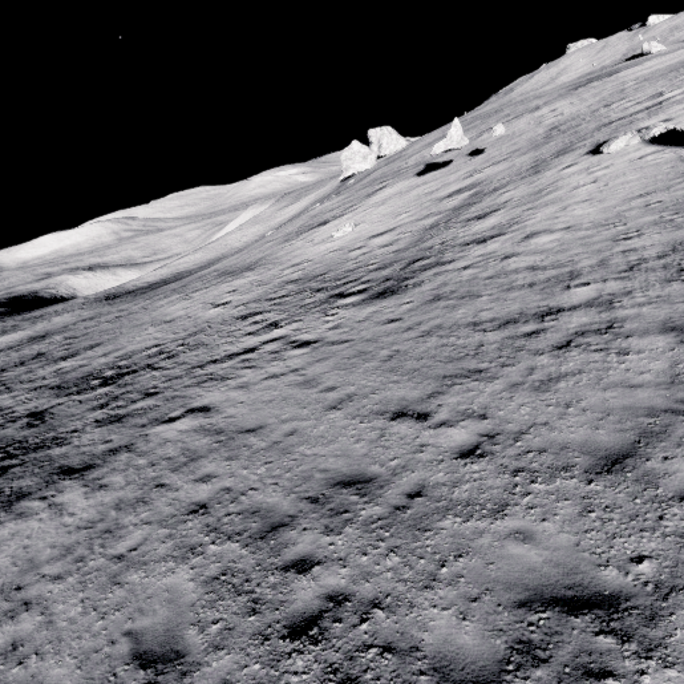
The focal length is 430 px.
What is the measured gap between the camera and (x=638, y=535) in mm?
5990

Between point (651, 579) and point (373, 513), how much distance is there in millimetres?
3805

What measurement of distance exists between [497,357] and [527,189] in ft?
52.1

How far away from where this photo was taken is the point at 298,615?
20.9 ft

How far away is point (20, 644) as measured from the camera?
733cm

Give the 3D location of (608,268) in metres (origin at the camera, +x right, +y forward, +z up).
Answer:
(7.89, 13.18, 2.24)

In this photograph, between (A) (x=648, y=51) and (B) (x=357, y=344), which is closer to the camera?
(B) (x=357, y=344)

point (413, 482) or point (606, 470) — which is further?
point (413, 482)

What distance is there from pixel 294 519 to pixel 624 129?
27.3 m

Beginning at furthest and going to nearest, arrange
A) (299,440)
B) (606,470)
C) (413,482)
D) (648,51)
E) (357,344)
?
(648,51) > (357,344) > (299,440) > (413,482) > (606,470)

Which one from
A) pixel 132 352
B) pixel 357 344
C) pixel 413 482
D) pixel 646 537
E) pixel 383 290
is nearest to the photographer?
pixel 646 537

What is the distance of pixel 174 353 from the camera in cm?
2136

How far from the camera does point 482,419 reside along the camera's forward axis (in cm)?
913

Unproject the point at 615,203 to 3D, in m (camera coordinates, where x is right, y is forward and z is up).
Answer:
(10.60, 17.09, 5.46)

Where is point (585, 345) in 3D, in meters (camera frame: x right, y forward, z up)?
(5.53, 10.25, -0.04)

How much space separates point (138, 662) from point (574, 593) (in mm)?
6097

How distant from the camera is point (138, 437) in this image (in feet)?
44.6

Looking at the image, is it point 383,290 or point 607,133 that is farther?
point 607,133

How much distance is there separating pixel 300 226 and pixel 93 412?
31994 mm

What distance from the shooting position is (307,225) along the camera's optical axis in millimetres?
43344

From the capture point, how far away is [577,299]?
12.3m

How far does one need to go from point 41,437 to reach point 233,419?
942 centimetres

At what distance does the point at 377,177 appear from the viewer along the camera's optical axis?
1987 inches
